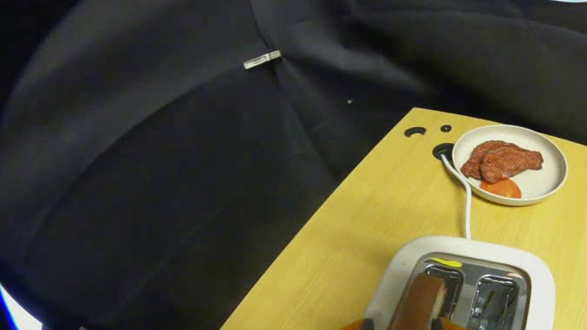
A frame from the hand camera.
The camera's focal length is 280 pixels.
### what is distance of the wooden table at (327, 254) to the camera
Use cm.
39.8 cm

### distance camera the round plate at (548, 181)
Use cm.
31.5 cm

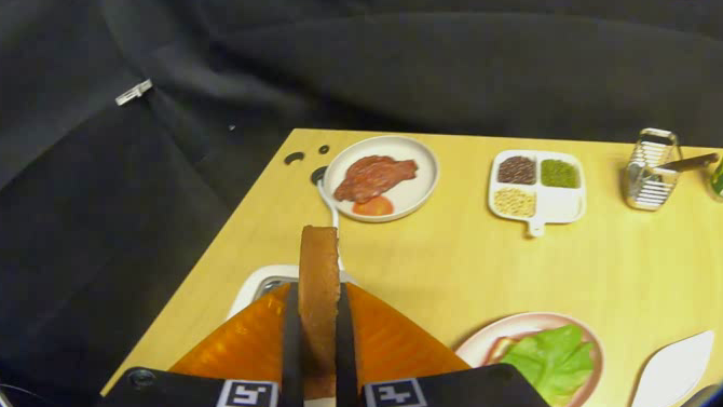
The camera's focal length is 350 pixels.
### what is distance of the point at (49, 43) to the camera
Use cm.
43.8 cm

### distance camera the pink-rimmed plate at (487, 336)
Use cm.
38.9 cm

